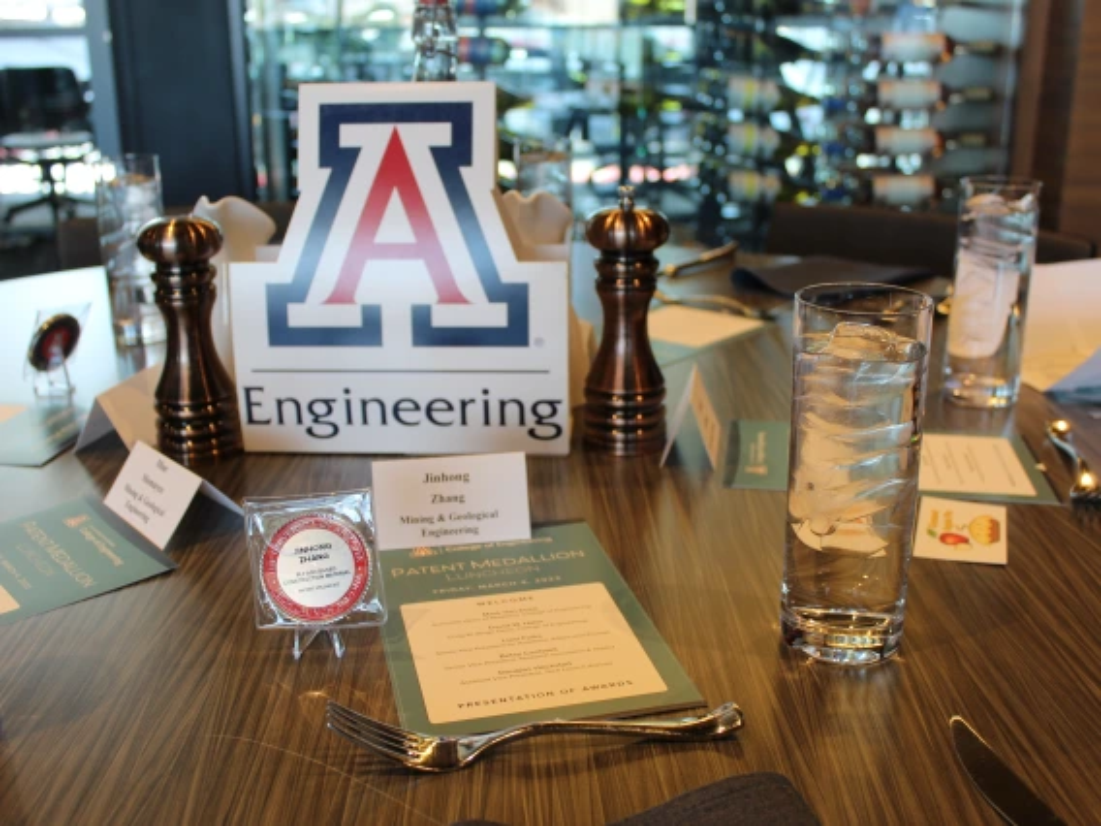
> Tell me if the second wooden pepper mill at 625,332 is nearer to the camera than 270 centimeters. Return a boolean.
true
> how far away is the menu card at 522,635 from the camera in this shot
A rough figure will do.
approximately 93 centimeters
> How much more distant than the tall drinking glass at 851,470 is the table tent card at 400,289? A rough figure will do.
approximately 28 centimeters
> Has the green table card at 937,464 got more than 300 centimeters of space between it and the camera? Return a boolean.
false
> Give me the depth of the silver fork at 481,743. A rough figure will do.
approximately 83 centimeters
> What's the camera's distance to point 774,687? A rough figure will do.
approximately 88 centimeters
